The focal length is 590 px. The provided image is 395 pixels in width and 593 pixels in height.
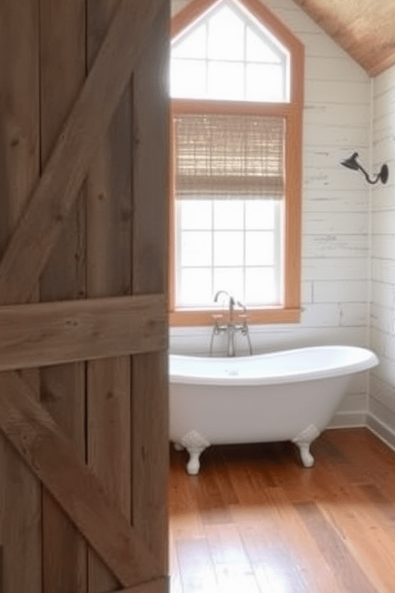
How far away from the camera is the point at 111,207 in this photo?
5.90ft

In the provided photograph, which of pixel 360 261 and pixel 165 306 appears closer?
pixel 165 306

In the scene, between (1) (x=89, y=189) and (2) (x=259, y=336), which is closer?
(1) (x=89, y=189)

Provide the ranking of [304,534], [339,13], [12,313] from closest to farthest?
[12,313]
[304,534]
[339,13]

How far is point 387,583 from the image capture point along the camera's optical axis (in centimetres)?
227

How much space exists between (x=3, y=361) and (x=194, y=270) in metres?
2.43

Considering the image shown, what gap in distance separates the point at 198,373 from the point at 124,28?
7.64 ft

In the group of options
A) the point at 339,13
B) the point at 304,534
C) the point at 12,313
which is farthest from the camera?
the point at 339,13

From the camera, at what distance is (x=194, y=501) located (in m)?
3.04

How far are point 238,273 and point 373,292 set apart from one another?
95 cm

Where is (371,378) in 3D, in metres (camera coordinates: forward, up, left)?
(4.04, -0.57, -1.20)

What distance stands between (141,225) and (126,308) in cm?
26

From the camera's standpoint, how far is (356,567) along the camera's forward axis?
7.83ft

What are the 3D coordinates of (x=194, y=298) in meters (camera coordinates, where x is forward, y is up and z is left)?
(4.05, -0.01, 0.02)

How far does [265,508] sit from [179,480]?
0.56m

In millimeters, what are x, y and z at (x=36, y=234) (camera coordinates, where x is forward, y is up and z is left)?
(1721, 183, 468)

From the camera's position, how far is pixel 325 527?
2737 millimetres

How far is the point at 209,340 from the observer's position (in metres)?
3.97

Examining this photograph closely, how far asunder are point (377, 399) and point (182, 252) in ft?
5.45

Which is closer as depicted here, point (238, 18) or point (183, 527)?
point (183, 527)

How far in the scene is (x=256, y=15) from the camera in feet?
12.7

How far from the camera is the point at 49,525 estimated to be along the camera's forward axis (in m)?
1.82

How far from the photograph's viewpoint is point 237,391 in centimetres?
322
